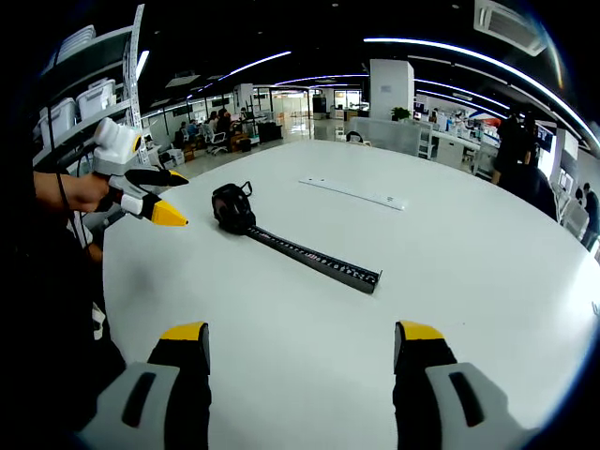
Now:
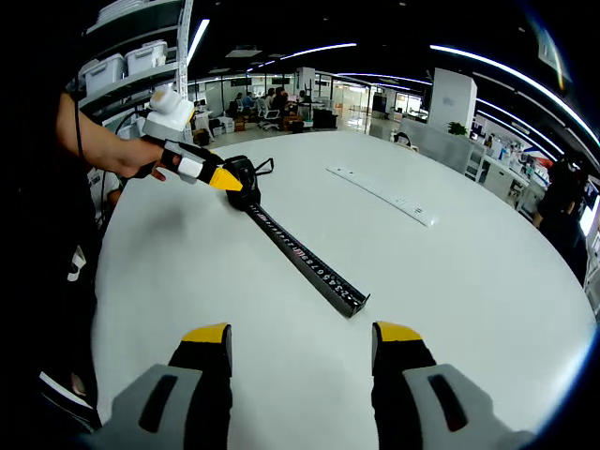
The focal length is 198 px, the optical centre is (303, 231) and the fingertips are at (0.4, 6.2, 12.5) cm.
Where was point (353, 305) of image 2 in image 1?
[372, 283]
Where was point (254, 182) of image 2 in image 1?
[248, 206]
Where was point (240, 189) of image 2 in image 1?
[237, 216]
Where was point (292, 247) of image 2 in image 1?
[303, 253]
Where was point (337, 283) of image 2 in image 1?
[353, 271]
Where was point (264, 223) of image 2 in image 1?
[270, 240]
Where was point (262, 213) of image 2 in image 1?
[263, 232]
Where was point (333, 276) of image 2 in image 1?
[347, 266]
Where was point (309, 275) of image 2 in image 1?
[328, 271]
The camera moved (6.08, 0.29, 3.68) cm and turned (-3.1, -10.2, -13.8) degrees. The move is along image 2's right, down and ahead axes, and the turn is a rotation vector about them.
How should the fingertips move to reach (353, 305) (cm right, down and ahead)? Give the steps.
Match in image 1: (372, 283)
Lens distortion: small
With the camera's turn undone = (372, 283) rotated by (3.1, 10.2, 13.8) degrees = (398, 295)
Parallax in x = 398 - 353 = 45 px
Pixels from centre = 398 - 303 = 95 px
Depth = (focal length × move right - pixels from centre × move ahead) / parallax = (198 × 6.08 - 95 × 3.68) / 45 = (1203.84 - 349.6) / 45 = 854.24 / 45 = 19.0 cm
Right of the camera ≈ 5.1 cm
Down from the camera ≈ 7.6 cm
Offset = (right, down, depth) - fingertips = (5.1, 7.6, 19.0) - (0.4, 6.2, 12.5) = (4.7, 1.4, 6.5) cm
Between the fingers? no
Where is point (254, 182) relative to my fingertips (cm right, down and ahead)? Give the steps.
Match in image 1: (248, 206)
Lens distortion: small
With the camera's turn undone = (248, 206) rotated by (3.1, 10.2, 13.8) degrees = (292, 188)
Parallax in x = 292 - 254 = 38 px
Pixels from centre = 292 - 303 = -11 px
Depth = (focal length × move right - pixels from centre × move ahead) / parallax = (198 × 6.08 - (-11) × 3.68) / 38 = (1203.84 - (-40.48)) / 38 = 1244.32 / 38 = 32.7 cm
Right of the camera ≈ -8.4 cm
Down from the camera ≈ -8.4 cm
Offset = (right, down, depth) - fingertips = (-8.4, -8.4, 32.7) - (0.4, 6.2, 12.5) = (-8.8, -14.6, 20.2) cm
Between the fingers? no
